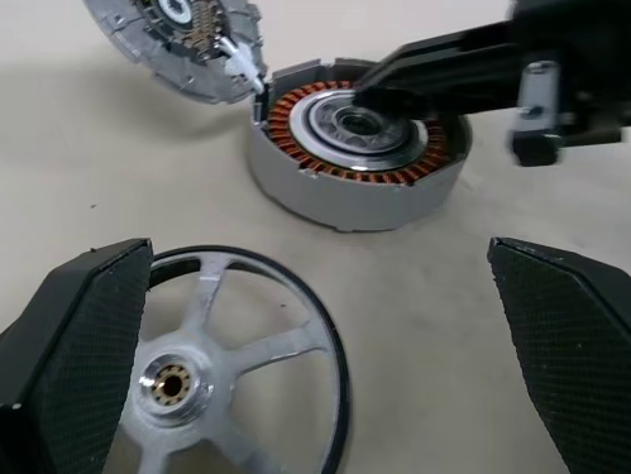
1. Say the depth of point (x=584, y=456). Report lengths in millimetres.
77 mm.
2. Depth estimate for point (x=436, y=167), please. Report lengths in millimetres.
194 mm.
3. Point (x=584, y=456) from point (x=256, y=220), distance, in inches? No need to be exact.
5 in.
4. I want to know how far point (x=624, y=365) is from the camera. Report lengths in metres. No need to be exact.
0.07 m.
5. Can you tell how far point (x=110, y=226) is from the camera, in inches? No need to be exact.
7 in.
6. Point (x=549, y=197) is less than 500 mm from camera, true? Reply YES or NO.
YES.
